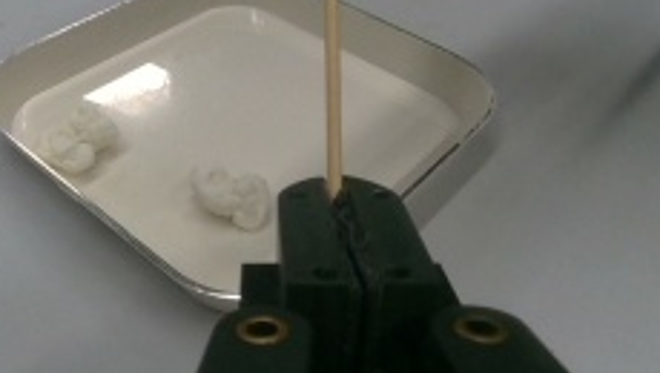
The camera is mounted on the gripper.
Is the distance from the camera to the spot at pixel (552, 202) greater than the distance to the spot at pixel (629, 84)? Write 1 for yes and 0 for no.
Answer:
0
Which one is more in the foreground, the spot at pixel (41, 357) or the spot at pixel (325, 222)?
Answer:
the spot at pixel (325, 222)
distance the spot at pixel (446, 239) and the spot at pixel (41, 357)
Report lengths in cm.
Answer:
12.8 cm
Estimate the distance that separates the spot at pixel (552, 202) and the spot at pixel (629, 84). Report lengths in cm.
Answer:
9.5 cm
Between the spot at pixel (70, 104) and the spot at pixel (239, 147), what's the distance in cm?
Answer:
6.9 cm
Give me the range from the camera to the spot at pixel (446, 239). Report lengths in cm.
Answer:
20.8 cm
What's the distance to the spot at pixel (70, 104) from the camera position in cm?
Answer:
23.0 cm
